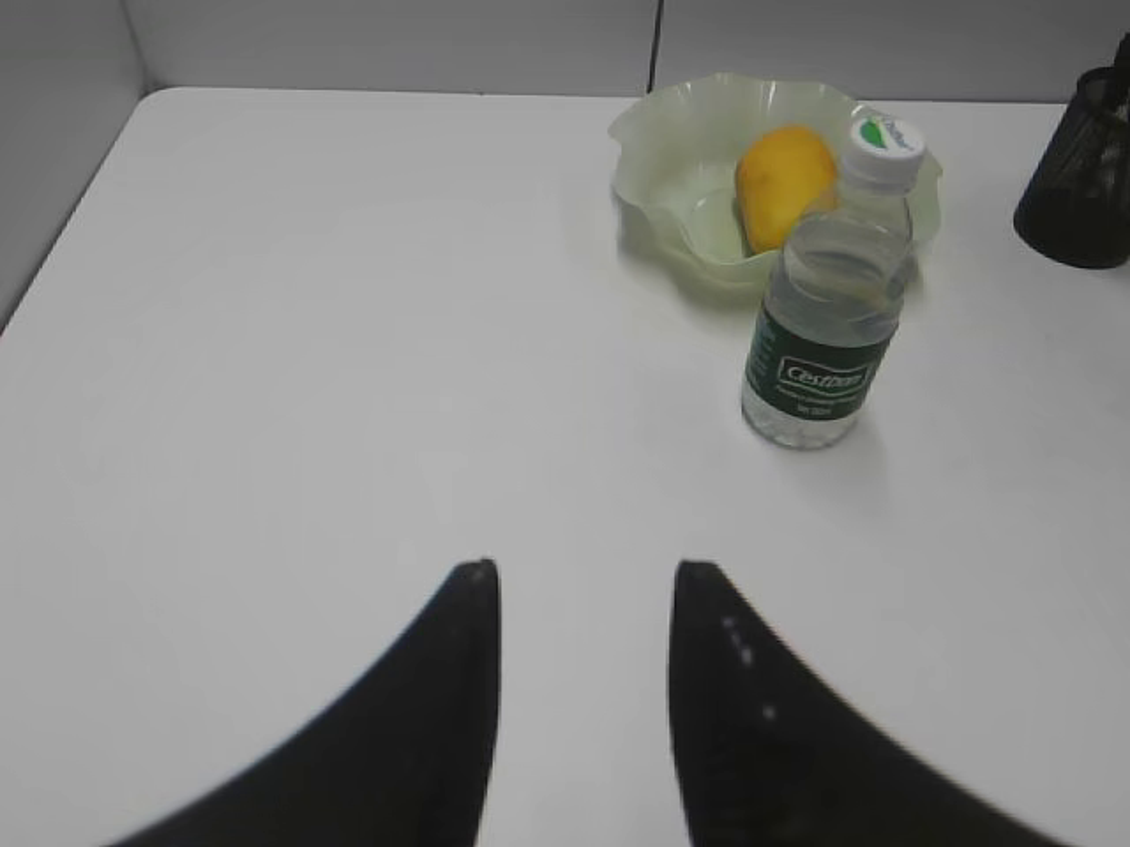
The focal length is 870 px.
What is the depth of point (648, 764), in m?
0.342
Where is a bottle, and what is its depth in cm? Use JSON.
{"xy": [837, 283], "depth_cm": 37.9}
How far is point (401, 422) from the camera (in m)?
0.458
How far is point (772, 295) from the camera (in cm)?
40.9
